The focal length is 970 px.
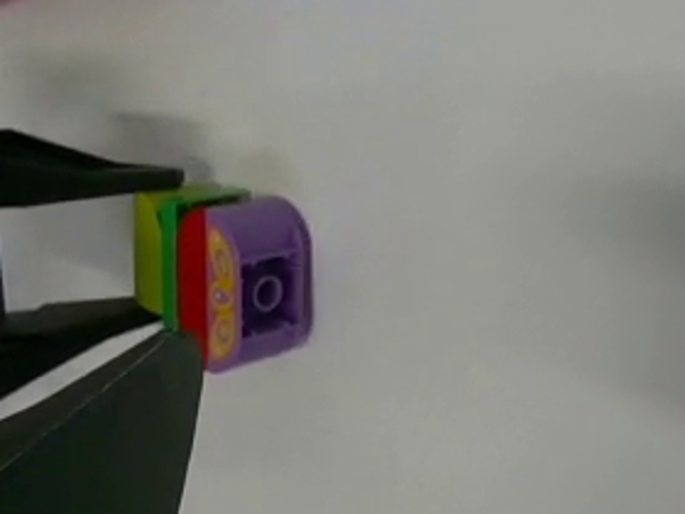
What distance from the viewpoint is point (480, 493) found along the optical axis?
335 mm

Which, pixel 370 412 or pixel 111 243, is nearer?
pixel 370 412

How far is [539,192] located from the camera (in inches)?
11.36

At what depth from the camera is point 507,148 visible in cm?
29.5

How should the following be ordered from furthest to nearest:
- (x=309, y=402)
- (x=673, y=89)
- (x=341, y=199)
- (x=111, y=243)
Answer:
1. (x=111, y=243)
2. (x=309, y=402)
3. (x=341, y=199)
4. (x=673, y=89)

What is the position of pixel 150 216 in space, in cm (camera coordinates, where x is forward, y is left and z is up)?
(38.9, 7.4, 1.6)

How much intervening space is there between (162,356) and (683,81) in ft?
0.548

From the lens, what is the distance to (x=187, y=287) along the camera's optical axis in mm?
378

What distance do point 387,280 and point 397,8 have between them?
0.096 m

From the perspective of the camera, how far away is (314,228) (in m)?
0.377

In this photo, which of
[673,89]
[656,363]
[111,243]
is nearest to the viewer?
[673,89]

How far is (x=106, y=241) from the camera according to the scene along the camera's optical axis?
20.03 inches

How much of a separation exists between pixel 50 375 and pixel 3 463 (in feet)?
1.031

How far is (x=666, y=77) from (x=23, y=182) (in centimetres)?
23.5

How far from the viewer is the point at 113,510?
119 millimetres

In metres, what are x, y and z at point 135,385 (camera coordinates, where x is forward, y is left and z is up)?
(0.127, 0.026, -0.016)

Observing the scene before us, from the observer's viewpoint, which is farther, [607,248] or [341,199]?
[341,199]

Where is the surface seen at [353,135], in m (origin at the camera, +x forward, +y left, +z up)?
(0.350, -0.005, 0.044)

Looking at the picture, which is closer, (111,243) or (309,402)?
(309,402)

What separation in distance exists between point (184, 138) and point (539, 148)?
19.7cm

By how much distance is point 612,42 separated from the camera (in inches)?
10.18

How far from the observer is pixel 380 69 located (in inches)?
13.05

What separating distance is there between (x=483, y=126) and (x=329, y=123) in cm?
7.6
